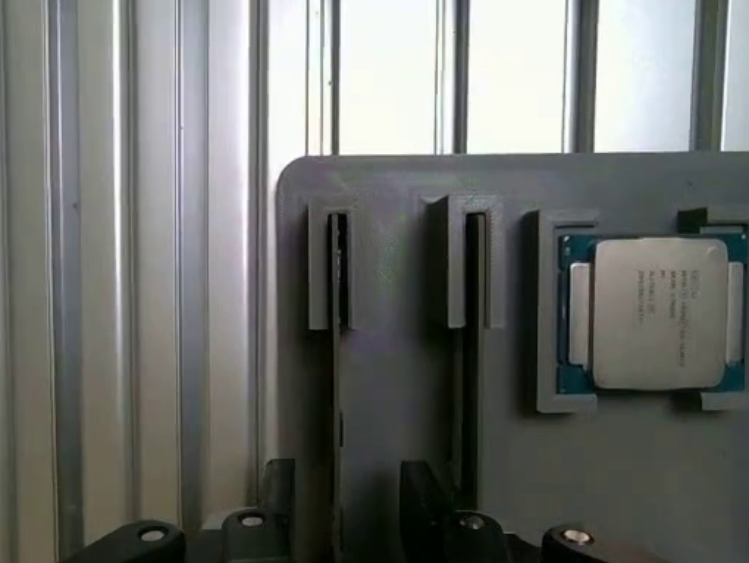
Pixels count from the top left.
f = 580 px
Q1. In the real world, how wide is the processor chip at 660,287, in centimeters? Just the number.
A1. 3.8

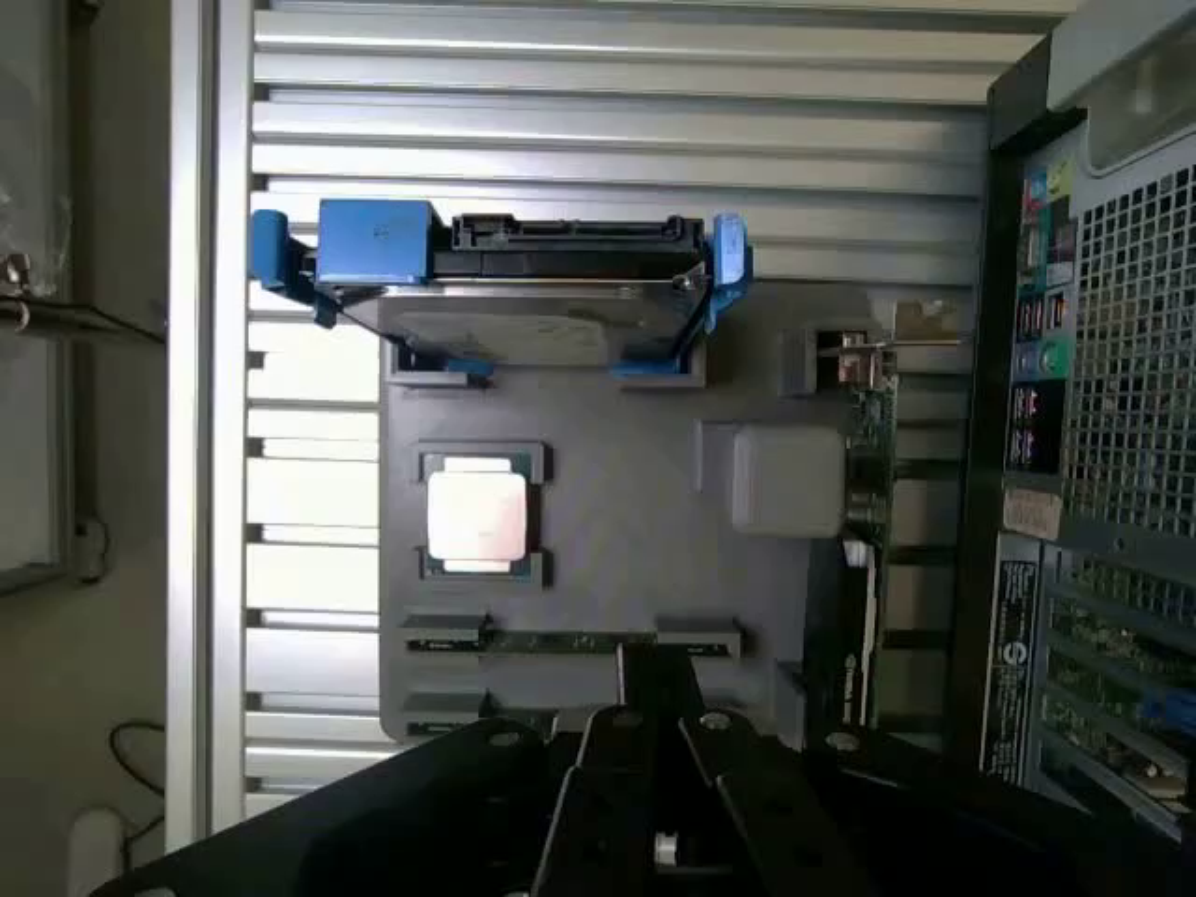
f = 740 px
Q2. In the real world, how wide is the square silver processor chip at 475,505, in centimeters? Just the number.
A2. 4.2

